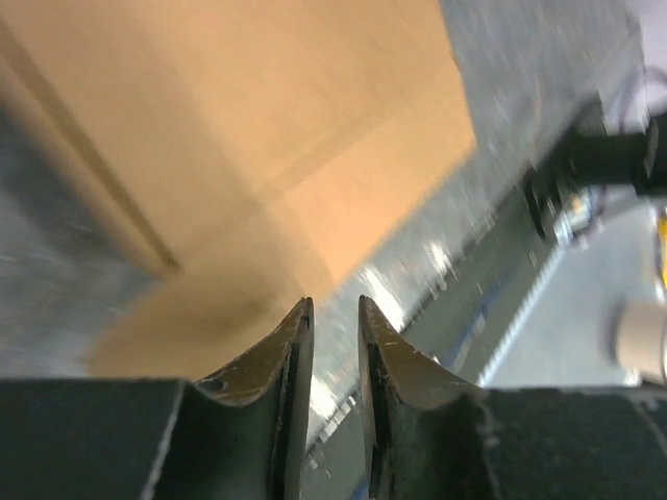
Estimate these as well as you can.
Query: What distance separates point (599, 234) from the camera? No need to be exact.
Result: Approximately 543 mm.
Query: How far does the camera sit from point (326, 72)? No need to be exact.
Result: Roughly 157 mm.
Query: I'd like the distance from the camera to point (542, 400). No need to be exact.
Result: Close to 32 mm.
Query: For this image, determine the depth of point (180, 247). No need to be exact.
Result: Approximately 126 mm.
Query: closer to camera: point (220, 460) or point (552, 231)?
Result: Point (220, 460), by the look of it.
